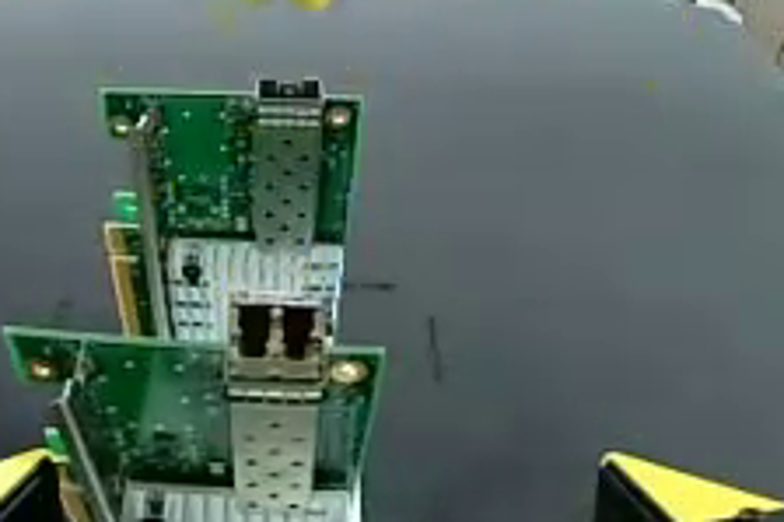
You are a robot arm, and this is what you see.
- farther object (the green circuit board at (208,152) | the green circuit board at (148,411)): the green circuit board at (208,152)
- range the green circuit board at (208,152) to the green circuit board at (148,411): 76 mm
